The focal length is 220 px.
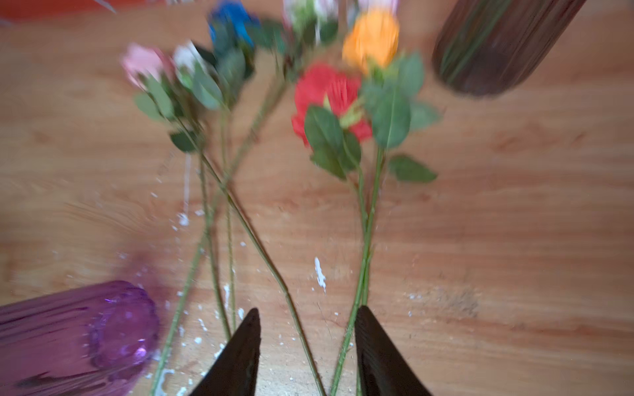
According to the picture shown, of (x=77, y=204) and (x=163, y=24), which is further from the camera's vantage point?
(x=163, y=24)

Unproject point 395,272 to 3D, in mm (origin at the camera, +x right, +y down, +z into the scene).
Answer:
(86, 76, 221)

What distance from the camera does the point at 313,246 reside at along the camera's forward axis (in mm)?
240

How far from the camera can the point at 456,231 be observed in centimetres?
22.3

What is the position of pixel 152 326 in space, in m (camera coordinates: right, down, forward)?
(-0.170, 0.137, 0.240)

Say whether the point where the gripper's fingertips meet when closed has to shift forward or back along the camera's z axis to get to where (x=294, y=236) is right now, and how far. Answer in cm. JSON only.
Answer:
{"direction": "forward", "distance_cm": 15.1}

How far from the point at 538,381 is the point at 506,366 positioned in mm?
24

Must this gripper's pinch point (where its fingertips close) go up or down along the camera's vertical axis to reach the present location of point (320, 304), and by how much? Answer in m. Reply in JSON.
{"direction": "down", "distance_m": 0.057}

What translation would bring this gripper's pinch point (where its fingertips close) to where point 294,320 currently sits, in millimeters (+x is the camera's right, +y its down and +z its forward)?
(-14, 71, 128)

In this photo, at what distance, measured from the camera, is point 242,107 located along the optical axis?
303 millimetres

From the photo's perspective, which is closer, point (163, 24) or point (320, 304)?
point (320, 304)

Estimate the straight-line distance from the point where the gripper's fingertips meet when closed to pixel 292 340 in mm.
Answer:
152

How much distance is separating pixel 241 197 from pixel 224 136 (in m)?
0.09

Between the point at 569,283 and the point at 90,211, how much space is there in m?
0.53

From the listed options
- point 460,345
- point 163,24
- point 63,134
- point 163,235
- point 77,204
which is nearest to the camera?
point 460,345

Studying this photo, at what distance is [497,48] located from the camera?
211 mm

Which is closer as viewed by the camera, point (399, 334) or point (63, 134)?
point (399, 334)

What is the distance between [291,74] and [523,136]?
280mm

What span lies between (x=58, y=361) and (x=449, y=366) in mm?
341

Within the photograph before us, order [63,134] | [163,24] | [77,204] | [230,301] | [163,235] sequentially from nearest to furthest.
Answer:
1. [230,301]
2. [163,235]
3. [77,204]
4. [63,134]
5. [163,24]

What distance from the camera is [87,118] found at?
340mm

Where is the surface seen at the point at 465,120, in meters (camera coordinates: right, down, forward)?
(0.178, -0.075, 0.253)

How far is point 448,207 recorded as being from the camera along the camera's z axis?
0.757 ft

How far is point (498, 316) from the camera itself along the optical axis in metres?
0.20

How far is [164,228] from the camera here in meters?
0.27

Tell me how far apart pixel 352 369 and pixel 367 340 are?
0.17m

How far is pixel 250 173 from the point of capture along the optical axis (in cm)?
27.4
